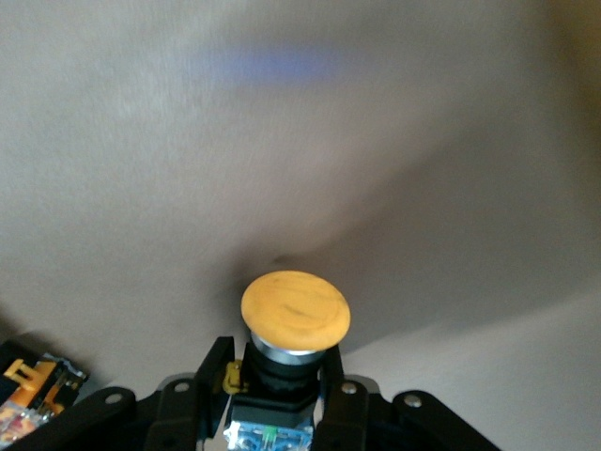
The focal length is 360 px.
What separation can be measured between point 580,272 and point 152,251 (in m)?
0.179

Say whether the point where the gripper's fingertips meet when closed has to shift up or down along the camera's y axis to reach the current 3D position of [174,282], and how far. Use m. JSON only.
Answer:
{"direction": "up", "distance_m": 0.036}

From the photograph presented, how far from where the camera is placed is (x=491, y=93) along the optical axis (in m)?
0.121

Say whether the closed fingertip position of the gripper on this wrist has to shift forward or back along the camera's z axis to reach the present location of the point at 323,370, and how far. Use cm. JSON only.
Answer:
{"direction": "back", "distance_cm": 3.0}

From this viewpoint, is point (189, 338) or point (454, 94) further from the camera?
point (189, 338)

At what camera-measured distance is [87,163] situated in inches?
5.38

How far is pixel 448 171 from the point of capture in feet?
0.437

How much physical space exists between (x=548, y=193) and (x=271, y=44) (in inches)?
4.49

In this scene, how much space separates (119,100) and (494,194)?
0.141 meters

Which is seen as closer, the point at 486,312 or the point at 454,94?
the point at 454,94

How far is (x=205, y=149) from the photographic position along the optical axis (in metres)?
0.133

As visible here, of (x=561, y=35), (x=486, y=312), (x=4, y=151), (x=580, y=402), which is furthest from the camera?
(x=580, y=402)

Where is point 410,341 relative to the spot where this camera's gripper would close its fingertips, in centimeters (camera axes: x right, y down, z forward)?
(6.1, -0.6, 0.5)

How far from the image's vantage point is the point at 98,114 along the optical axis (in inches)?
5.06

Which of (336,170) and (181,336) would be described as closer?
(336,170)

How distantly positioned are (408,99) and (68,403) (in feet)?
0.665

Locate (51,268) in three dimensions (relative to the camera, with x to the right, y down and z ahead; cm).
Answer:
(-11.0, 1.8, 15.8)

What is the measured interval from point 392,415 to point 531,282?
8.9 centimetres

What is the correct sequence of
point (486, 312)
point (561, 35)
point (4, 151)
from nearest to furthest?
point (561, 35), point (4, 151), point (486, 312)

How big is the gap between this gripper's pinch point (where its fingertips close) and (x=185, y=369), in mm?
52

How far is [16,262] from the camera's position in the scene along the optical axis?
6.18 inches

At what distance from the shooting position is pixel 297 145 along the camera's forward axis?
0.430 feet

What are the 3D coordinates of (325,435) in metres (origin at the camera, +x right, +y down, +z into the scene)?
(0.006, 0.051, 0.089)

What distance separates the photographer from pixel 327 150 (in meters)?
0.132

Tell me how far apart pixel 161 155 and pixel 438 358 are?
152 millimetres

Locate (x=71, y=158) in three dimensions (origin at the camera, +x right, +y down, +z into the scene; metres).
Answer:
(-0.087, -0.026, 0.136)

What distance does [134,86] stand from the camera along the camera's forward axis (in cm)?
12.4
